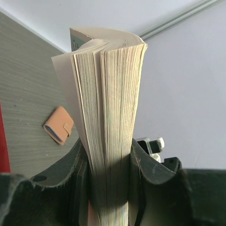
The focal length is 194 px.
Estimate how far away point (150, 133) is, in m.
0.806
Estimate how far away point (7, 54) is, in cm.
49.1
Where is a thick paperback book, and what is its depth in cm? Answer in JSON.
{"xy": [110, 98], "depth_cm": 8.8}
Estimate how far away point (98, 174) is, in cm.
10.4
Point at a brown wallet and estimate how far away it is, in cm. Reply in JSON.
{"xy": [59, 125], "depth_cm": 54.6}
